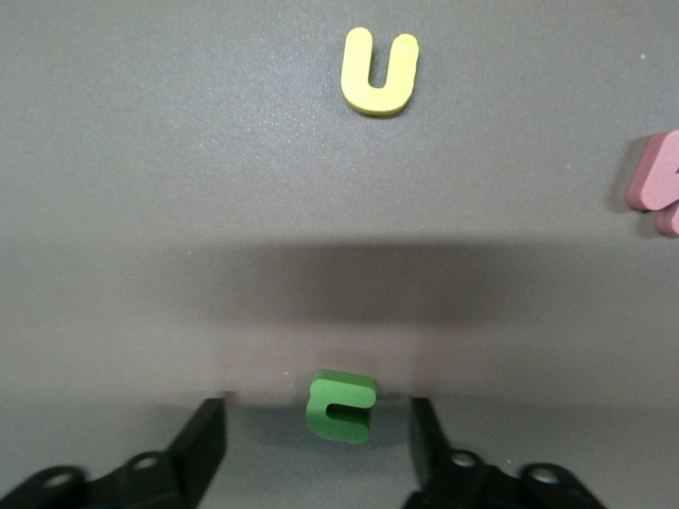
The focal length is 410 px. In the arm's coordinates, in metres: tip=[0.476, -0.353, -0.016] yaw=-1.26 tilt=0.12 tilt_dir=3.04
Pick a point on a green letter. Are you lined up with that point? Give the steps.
Green letter: at (342, 406)
Going straight down, the gripper lands at: (316, 414)
Offset right in the picture ≈ 0.011 m
Offset up in the picture ≈ 0.007 m
Picture right, in the arm's axes = (cos(yaw), sin(yaw)) = (cos(-1.26), sin(-1.26)) = (0.306, -0.952)
Picture up, in the arm's axes = (-sin(yaw), cos(yaw)) = (0.952, 0.306)
Move = offset right × picture right + offset up × picture up = 0.011 × (0.306, -0.952) + 0.007 × (0.952, 0.306) = (0.010, -0.008) m
Target = tip + move = (0.476, -0.353) + (0.010, -0.008) = (0.486, -0.361) m
Distance to move = √(0.010² + (-0.008)²) = 0.013 m
Lined up (within 0.02 m)? 0.013 < 0.02, so yes
